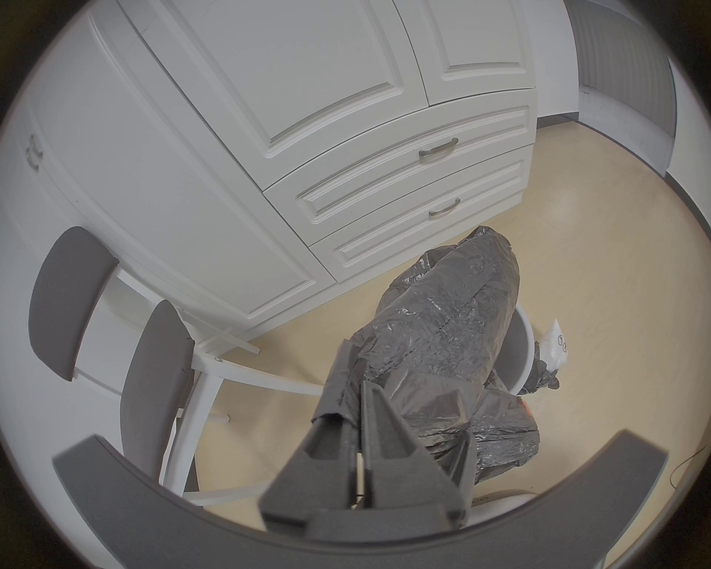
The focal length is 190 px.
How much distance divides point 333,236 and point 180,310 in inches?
19.93

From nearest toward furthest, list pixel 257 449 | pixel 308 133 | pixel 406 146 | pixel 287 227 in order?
pixel 308 133 → pixel 406 146 → pixel 287 227 → pixel 257 449

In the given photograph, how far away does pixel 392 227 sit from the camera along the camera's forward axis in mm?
522

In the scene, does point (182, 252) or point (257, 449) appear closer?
point (182, 252)

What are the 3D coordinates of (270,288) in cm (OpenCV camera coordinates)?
(-26.6, 1.0, 56.2)

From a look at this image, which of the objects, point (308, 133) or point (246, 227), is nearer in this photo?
point (308, 133)

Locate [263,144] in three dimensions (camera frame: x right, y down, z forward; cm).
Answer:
(-17.2, -25.9, 28.5)

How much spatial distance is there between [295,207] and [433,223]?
1.329ft

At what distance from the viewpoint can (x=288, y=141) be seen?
29.6 centimetres

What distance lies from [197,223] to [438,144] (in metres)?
0.576

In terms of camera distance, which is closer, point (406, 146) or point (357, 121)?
point (357, 121)

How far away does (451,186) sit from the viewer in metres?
0.462

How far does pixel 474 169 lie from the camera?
1.422ft

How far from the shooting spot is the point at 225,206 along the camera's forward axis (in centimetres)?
34.3

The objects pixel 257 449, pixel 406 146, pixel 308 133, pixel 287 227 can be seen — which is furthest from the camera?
pixel 257 449

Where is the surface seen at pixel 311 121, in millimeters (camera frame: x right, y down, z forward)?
(-81, -298, 281)

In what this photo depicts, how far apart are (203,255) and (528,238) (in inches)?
39.26

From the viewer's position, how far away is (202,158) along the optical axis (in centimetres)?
25.7

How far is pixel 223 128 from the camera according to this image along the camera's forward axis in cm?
23.5

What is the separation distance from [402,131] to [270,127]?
26.1cm

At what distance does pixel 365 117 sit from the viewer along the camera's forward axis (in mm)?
296

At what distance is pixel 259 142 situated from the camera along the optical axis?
279mm

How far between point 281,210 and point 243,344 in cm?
55.1
